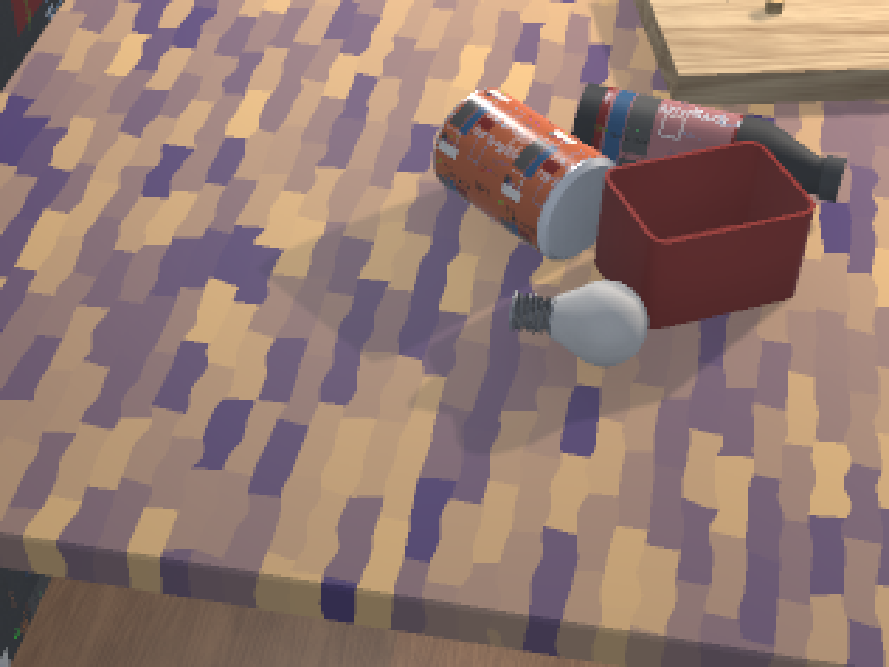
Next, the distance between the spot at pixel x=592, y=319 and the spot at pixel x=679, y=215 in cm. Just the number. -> 15.5
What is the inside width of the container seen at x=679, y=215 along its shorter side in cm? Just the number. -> 7.7
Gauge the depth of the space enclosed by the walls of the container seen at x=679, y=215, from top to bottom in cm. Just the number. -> 6.5
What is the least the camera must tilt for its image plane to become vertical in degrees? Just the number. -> 40
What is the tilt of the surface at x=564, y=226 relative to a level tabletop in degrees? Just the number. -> 90
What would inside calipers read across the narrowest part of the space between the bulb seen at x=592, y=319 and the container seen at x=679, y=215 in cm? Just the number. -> 1.4
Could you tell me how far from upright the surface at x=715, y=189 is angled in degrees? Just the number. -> 0
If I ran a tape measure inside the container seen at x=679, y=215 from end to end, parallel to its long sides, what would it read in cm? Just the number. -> 10.9
